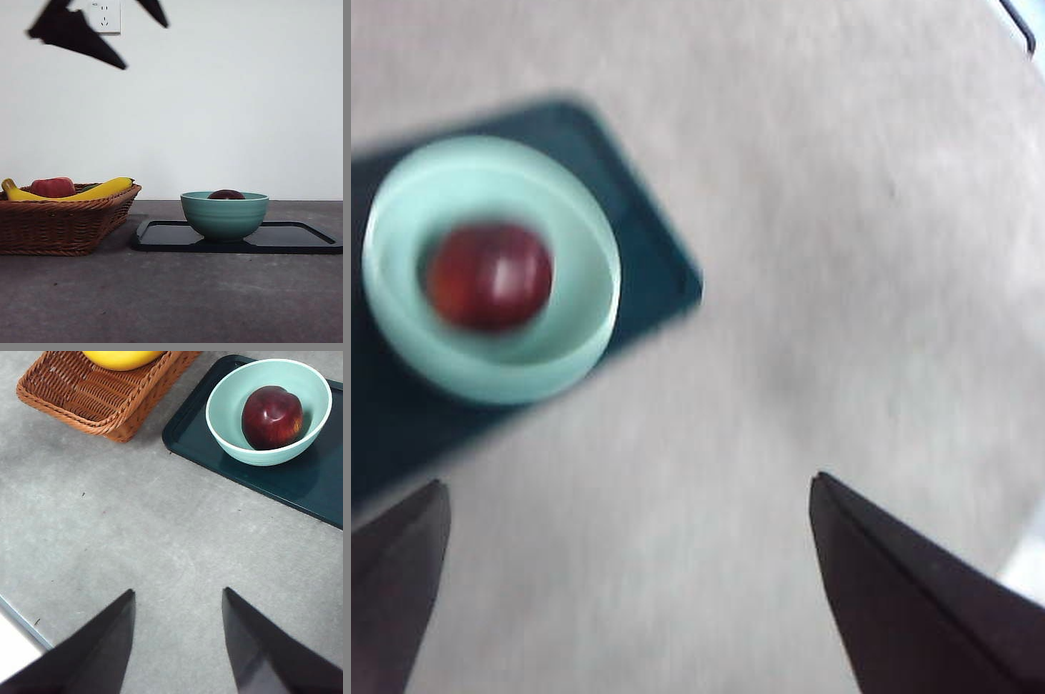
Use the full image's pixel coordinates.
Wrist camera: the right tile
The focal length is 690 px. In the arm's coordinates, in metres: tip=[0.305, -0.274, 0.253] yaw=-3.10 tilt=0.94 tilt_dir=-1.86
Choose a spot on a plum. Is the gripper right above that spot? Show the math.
Plum: pixel (489, 275)
Spot straight below the gripper: (432, 630)
Gap right in the image ≈ -0.004 m
Gap up in the image ≈ 0.148 m
Image right, in the arm's axes = (cos(yaw), sin(yaw)) = (cos(-3.10), sin(-3.10)) = (-0.999, -0.042)
Image up, in the arm's axes = (-sin(yaw), cos(yaw)) = (0.042, -0.999)
Move = gap right × image right + gap up × image up = -0.004 × (-0.999, -0.042) + 0.148 × (0.042, -0.999) = (0.010, -0.148) m
New position = tip + move = (0.305, -0.274) + (0.010, -0.148) = (0.315, -0.422) m
Length of the move = √(0.010² + (-0.148)²) = 0.148 m
Lined up (within 0.02 m)? 0.148 ≥ 0.02, so no
